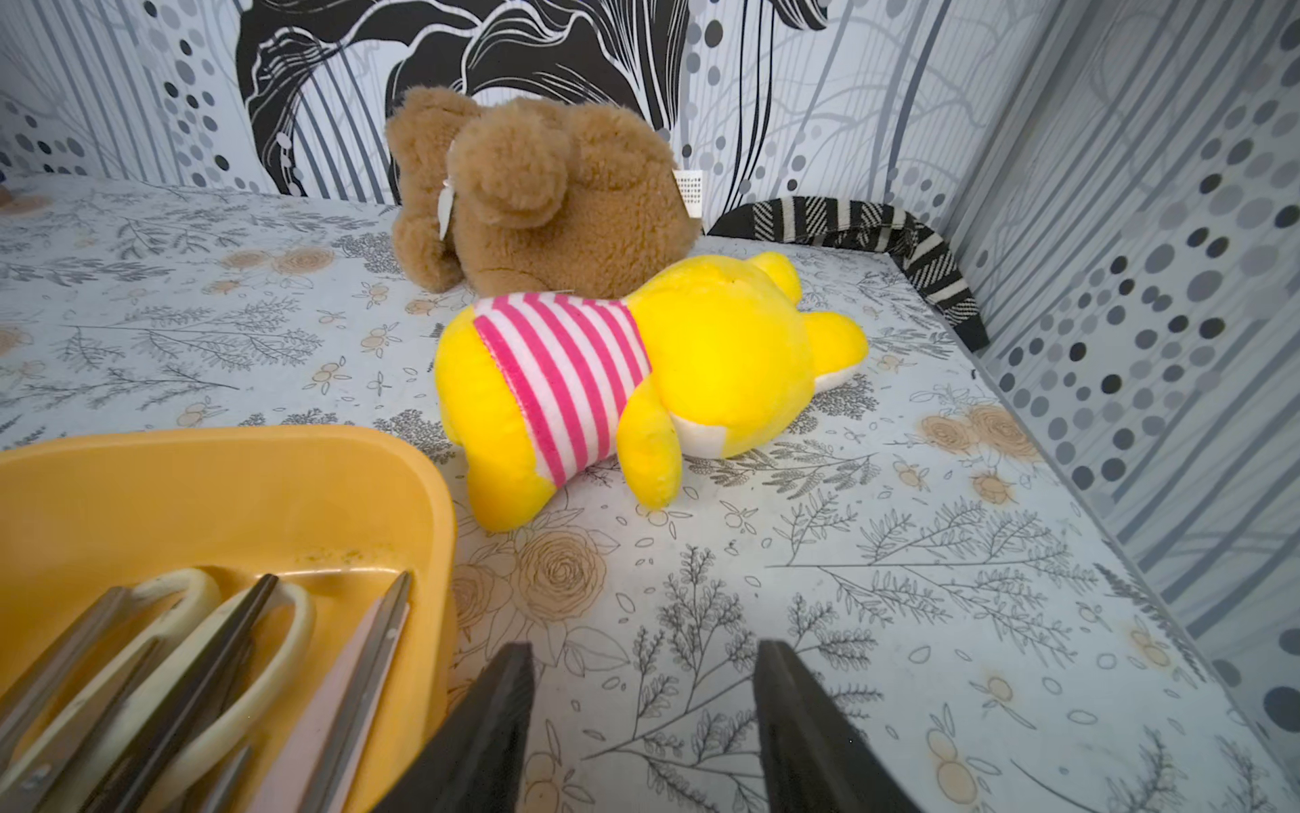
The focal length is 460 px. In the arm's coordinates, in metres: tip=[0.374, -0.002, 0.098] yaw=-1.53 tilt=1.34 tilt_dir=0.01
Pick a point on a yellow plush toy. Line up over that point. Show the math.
Yellow plush toy: pixel (703, 353)
Going straight down, the gripper lands at: (622, 780)
Gap right in the picture ≈ 0.024 m
Gap up in the picture ≈ 0.119 m
Picture right, in the arm's axes = (cos(yaw), sin(yaw)) = (cos(-1.53), sin(-1.53)) = (0.041, -0.999)
Picture up, in the arm's axes = (-sin(yaw), cos(yaw)) = (0.999, 0.041)
Move = gap right * picture right + gap up * picture up = 0.024 * (0.041, -0.999) + 0.119 * (0.999, 0.041) = (0.120, -0.019) m
New position = tip + move = (0.374, -0.002) + (0.120, -0.019) = (0.494, -0.021) m
Distance to move = sqrt(0.120^2 + (-0.019)^2) = 0.121 m
Lined up before moving (within 0.02 m)? 0.121 >= 0.02, so no
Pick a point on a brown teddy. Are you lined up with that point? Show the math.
Brown teddy: pixel (549, 197)
Going straight down, the gripper lands at: (622, 780)
Gap right in the picture ≈ -0.050 m
Gap up in the picture ≈ 0.192 m
Picture right, in the arm's axes = (cos(yaw), sin(yaw)) = (cos(-1.53), sin(-1.53)) = (0.041, -0.999)
Picture up, in the arm's axes = (-sin(yaw), cos(yaw)) = (0.999, 0.041)
Move = gap right * picture right + gap up * picture up = -0.050 * (0.041, -0.999) + 0.192 * (0.999, 0.041) = (0.190, 0.058) m
New position = tip + move = (0.374, -0.002) + (0.190, 0.058) = (0.564, 0.056) m
Distance to move = sqrt(0.190^2 + 0.058^2) = 0.199 m
Lined up (within 0.02 m)? 0.199 >= 0.02, so no
